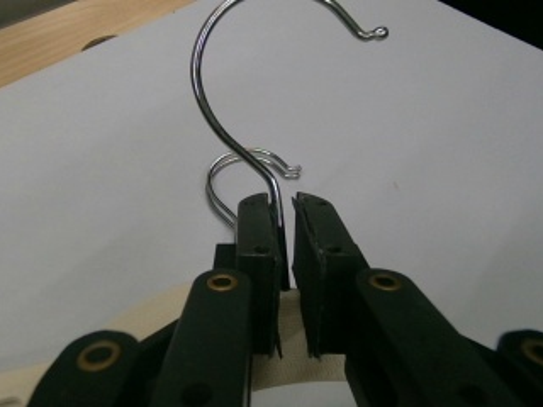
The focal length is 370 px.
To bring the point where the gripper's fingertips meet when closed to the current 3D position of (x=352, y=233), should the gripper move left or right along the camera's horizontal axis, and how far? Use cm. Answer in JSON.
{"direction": "right", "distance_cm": 4.1}

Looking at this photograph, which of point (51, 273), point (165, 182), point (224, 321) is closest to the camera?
point (224, 321)

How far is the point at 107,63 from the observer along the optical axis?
247 mm

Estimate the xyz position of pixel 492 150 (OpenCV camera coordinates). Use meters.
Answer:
(0.140, -0.034, 0.244)

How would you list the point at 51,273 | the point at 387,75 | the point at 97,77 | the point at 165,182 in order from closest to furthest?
1. the point at 51,273
2. the point at 165,182
3. the point at 97,77
4. the point at 387,75

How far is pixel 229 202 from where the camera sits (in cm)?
19.9

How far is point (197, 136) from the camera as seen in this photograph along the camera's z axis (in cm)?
22.1

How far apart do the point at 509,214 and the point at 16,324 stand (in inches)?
10.15

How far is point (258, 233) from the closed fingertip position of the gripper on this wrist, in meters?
0.026

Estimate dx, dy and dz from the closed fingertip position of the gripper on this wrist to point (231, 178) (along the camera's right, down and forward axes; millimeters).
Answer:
(-24, -21, 93)

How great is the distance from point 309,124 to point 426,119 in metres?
0.081

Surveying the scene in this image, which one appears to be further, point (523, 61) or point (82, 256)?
point (523, 61)

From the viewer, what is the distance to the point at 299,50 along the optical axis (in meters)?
0.279

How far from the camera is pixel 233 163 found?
0.213 m

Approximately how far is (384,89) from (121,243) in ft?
0.668

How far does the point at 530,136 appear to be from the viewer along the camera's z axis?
0.255 meters

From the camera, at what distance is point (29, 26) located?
291mm

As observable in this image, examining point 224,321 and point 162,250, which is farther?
point 162,250

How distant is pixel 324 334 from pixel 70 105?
0.712ft

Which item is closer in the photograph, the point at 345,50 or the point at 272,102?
the point at 272,102

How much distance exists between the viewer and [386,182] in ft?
0.719

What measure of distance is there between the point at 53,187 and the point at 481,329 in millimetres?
225

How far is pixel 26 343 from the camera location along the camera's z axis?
0.148 m

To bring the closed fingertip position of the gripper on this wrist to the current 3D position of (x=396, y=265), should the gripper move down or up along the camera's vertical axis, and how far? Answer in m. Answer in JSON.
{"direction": "down", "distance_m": 0.024}

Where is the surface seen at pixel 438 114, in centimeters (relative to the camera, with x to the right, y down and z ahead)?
(11.2, -6.0, 25.7)

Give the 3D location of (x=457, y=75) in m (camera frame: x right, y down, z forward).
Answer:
(0.138, -0.096, 0.283)
